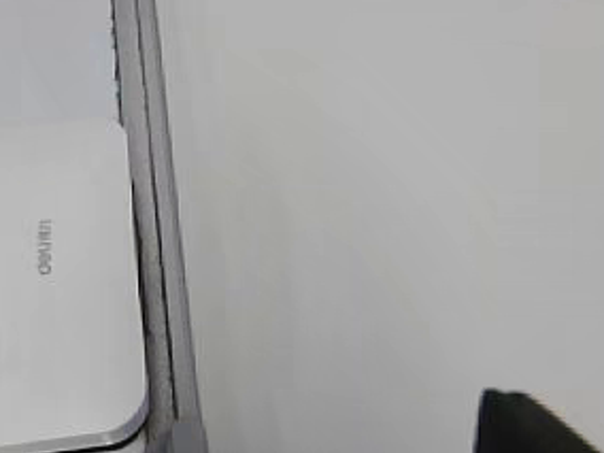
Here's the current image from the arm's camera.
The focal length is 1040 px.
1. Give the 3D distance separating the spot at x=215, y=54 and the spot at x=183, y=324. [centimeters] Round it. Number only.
14
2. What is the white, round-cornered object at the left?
It is a flat, smooth white item with a small grey logo, possibly a device or case.
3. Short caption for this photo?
Pale surfaces divided by a grey strip
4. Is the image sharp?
No, it is rather soft and low in resolution.
